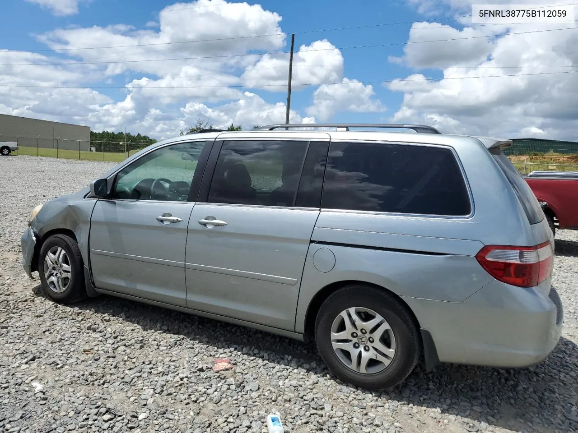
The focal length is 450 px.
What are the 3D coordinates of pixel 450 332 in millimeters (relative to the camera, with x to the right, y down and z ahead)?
(1048, 755, 2912)

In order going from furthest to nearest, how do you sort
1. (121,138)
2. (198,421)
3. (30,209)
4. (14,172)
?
1. (121,138)
2. (14,172)
3. (30,209)
4. (198,421)

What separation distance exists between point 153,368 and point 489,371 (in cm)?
269

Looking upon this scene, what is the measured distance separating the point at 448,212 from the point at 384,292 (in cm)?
68

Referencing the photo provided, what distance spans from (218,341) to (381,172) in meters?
2.08

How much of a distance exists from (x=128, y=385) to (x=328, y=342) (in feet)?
4.87

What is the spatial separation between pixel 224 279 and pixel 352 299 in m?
1.12

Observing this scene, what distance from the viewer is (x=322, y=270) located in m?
3.24

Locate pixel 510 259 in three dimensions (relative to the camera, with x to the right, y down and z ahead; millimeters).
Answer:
(1357, 262, 2754)

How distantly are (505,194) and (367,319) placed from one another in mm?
1242

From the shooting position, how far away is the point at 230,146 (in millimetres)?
3979

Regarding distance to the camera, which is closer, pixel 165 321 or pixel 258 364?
pixel 258 364

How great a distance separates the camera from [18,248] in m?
6.76

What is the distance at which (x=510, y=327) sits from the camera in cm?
277

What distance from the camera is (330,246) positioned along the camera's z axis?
3225 millimetres

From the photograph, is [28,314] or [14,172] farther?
[14,172]

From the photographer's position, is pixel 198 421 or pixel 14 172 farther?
pixel 14 172

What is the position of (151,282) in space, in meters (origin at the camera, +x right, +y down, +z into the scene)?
(-1.26, 0.60, 4.10)

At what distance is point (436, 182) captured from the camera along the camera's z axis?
305cm

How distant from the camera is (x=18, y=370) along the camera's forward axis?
11.1 ft

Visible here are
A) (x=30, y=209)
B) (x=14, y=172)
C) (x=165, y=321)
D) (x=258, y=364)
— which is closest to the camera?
(x=258, y=364)

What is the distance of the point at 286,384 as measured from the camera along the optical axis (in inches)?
132

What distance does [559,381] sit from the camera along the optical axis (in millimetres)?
3531
